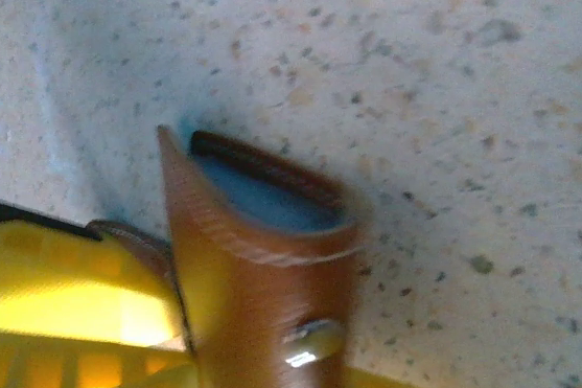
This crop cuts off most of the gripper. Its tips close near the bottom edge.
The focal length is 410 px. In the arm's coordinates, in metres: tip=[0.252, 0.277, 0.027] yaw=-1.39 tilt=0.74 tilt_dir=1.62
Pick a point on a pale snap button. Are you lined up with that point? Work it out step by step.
Pale snap button: pixel (308, 344)
Going straight down, the gripper lands at: (261, 384)
Gap right in the image ≈ 0.015 m
Gap up in the image ≈ 0.022 m
Image right, in the arm's axes = (cos(yaw), sin(yaw)) = (cos(-1.39), sin(-1.39)) = (0.180, -0.984)
Image up, in the arm's axes = (-sin(yaw), cos(yaw)) = (0.984, 0.180)
Move = gap right × image right + gap up × image up = 0.015 × (0.180, -0.984) + 0.022 × (0.984, 0.180) = (0.024, -0.011) m
New position = tip + move = (0.252, 0.277) + (0.024, -0.011) = (0.276, 0.266) m
Length of the move = √(0.024² + (-0.011)²) = 0.026 m
Lined up (within 0.02 m)? 0.026 ≥ 0.02, so no
